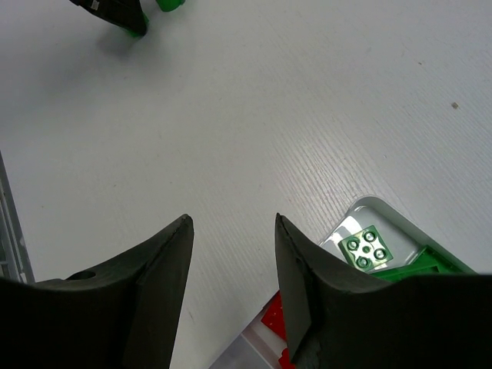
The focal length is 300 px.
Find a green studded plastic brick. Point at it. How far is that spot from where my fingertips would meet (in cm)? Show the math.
Where the fingertips would meet: at (233, 222), depth ≈ 14.9 cm
Green studded plastic brick: at (364, 250), depth ≈ 26.1 cm
Forward = object depth - fingertip depth = 26.1 - 14.9 = 11.2 cm
Right of the fingertips ≈ 10.9 cm
Down from the fingertips ≈ 3.7 cm
Straight-line distance = √(forward² + right² + down²) = √(11.2² + 10.9² + 3.7²) = 16.1 cm
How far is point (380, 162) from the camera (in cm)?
28.8
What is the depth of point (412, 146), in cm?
28.5
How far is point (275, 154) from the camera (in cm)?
31.5
